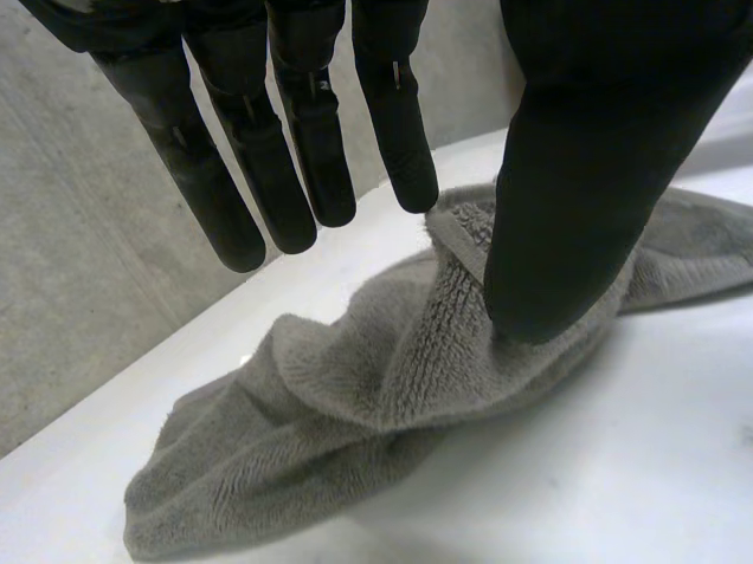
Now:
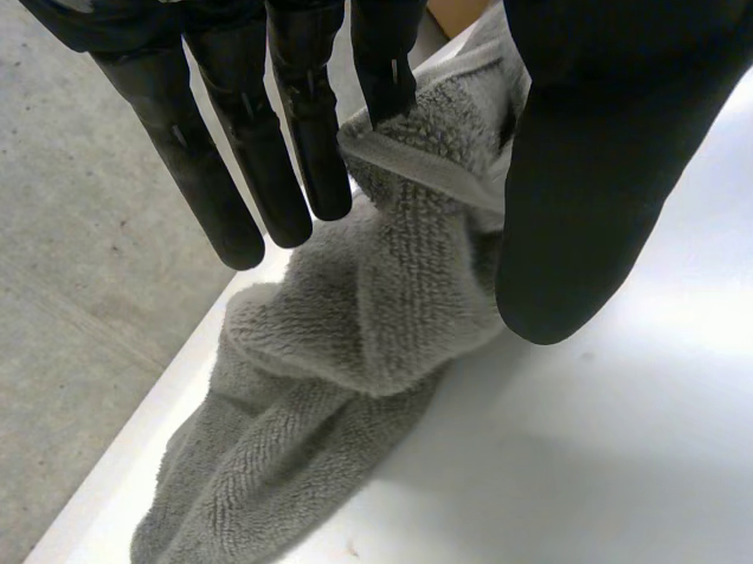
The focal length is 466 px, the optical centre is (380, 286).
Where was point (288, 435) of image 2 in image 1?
[298, 454]
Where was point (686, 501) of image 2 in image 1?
out of view
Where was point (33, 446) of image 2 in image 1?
[51, 355]
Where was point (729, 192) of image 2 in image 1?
[709, 395]
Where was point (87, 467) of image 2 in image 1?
[88, 390]
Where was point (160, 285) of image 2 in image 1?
[205, 250]
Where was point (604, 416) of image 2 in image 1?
[548, 538]
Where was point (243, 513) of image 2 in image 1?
[239, 500]
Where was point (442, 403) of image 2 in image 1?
[426, 471]
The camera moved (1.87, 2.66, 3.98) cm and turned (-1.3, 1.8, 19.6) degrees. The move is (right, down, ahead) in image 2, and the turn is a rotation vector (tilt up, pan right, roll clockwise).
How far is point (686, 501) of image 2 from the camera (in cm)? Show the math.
Same point in image 1: out of view, so can't triangulate
Depth ≈ 11.0 cm
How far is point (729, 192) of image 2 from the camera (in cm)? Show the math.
Same point in image 1: (709, 395)
Lens distortion: small
Without the rotation = (709, 395) rotated by (1.3, -1.8, -19.6) degrees = (702, 271)
Parallax in y = 271 − 192 = 79 px
Pixels from centre = 271 − 286 = -15 px
Depth = (focal length × move down − pixels from centre × move ahead) / parallax = (466 × 2.66 − (-15) × 3.98) / 79 = (1239.56 − (-59.7)) / 79 = 1299.26 / 79 = 16.4 cm
